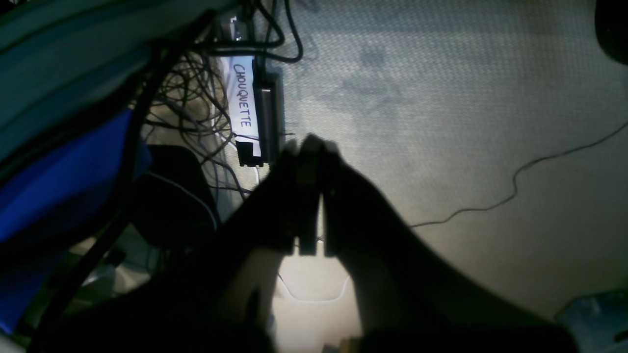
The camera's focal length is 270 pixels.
Prompt: From the camera, how far is the spot at pixel <500, 138> (inches)?
Response: 22.4 inches

Prompt: Can you tell how far the spot at pixel <602, 124> is from the camera (inches)?
Response: 21.4 inches

Prompt: For the log: distance between the spot at pixel <482, 210> and the spot at pixel <441, 40> (inches)?
Response: 17.5 inches

Prompt: Is the spot at pixel <482, 210> in front of the spot at pixel <441, 40>, as seen from the camera? (Y/N)
Response: N

Prompt: For this image, determine the depth of the spot at pixel <408, 187>. Give it in inches.
Response: 25.6 inches

